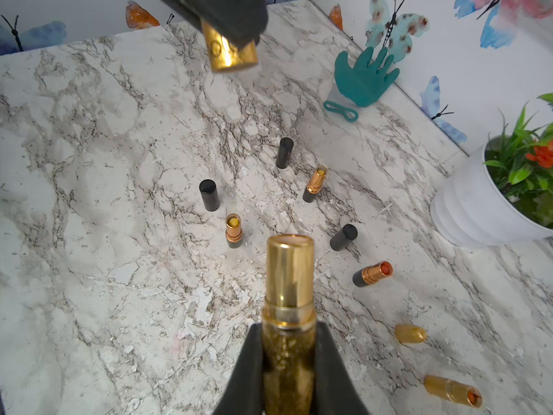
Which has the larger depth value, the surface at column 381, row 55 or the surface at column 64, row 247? The surface at column 381, row 55.
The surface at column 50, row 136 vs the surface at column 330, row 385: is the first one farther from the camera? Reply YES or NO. YES.
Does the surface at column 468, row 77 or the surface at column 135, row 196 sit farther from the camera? The surface at column 468, row 77.
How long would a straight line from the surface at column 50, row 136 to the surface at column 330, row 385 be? About 0.437 m.
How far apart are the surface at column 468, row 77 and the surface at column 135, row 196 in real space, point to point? About 0.592 m.
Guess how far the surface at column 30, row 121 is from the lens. About 0.330 m.
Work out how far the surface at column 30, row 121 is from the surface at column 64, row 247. About 0.192 m.
